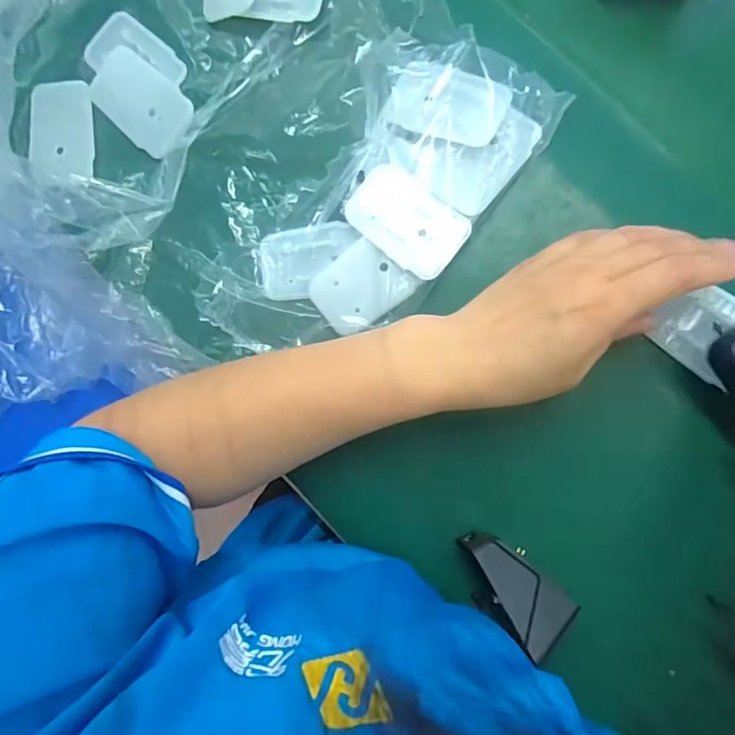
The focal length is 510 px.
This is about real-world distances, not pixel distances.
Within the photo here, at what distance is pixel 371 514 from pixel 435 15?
0.289 meters

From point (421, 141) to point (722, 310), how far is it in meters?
0.192

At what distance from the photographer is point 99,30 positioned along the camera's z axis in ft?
1.118

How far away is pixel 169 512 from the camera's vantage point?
237 mm

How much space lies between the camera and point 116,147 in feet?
1.112

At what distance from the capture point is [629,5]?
1.023 feet

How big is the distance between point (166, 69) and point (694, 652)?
0.476 m

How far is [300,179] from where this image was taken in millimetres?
321

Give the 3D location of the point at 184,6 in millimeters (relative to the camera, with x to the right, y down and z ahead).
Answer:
(-119, -236, 333)

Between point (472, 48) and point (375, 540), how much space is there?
0.291 metres

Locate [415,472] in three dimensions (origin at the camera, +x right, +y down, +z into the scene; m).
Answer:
(0.031, 0.067, 0.325)

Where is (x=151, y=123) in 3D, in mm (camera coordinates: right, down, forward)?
(-141, -159, 333)

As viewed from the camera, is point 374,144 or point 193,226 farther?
point 193,226

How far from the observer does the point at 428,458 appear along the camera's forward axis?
1.069ft

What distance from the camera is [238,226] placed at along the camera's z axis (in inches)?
12.84

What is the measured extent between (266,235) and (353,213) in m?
0.058

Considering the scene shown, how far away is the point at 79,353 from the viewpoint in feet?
1.940

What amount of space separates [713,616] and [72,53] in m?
0.531

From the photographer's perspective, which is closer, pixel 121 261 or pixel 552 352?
pixel 552 352

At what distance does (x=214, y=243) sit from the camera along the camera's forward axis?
329mm

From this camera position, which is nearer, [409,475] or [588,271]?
[588,271]

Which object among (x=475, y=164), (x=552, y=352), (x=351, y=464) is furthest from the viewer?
(x=351, y=464)

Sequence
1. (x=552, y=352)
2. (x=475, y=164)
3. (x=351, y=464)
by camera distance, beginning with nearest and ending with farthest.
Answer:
(x=552, y=352) < (x=475, y=164) < (x=351, y=464)
